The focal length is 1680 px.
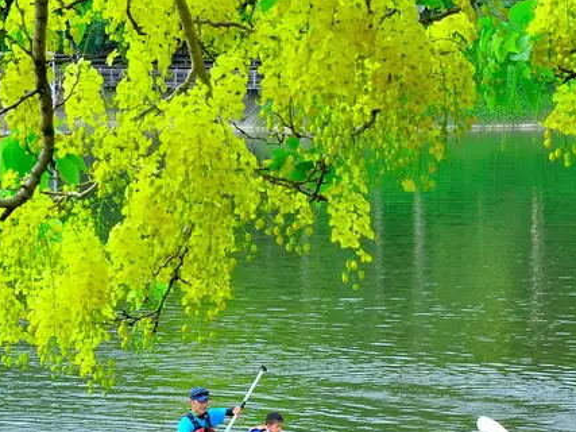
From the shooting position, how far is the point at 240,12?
7.64 meters

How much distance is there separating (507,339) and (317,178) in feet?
64.6

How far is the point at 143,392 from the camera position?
2255 centimetres

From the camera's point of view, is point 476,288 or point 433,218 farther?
point 433,218

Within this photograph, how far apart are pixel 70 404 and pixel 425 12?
15.4 m

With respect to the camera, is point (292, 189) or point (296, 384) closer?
point (292, 189)

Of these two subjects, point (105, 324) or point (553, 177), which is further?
point (553, 177)

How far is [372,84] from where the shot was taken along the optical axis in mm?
5560

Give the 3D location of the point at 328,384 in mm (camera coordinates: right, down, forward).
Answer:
(551, 2295, 23010)

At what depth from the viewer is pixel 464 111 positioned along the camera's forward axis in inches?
226

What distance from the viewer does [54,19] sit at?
7.06 metres

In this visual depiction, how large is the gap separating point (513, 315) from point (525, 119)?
4088cm

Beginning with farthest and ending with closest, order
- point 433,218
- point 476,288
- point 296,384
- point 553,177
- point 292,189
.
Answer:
1. point 553,177
2. point 433,218
3. point 476,288
4. point 296,384
5. point 292,189

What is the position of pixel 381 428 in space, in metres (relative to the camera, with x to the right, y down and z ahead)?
(1.13, 2.59, 20.52)

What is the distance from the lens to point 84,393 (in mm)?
22449

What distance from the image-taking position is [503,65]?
6699 millimetres

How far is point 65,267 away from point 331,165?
159 cm

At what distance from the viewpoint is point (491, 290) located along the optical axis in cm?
3014

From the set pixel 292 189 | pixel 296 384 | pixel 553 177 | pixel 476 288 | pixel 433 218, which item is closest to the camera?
pixel 292 189

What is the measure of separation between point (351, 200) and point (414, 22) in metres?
1.38

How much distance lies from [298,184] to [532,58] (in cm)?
101

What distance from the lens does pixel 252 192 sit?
644cm

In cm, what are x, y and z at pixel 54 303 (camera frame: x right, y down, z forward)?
(-103, 39, 741)
